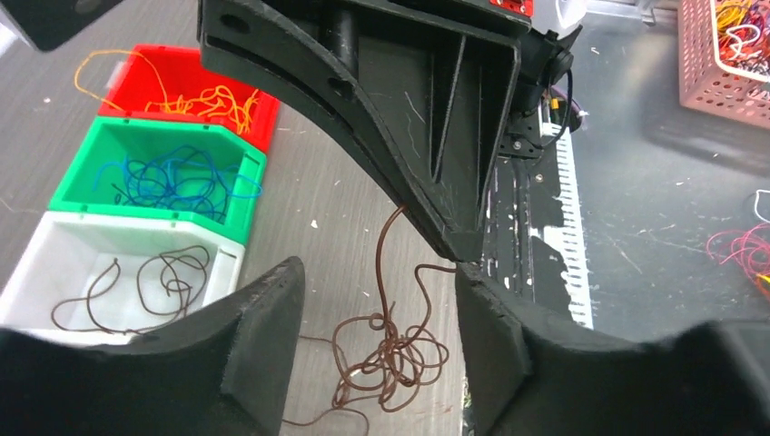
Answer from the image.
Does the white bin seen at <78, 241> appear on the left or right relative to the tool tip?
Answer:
Left
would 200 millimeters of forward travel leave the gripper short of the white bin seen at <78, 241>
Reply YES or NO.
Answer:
NO
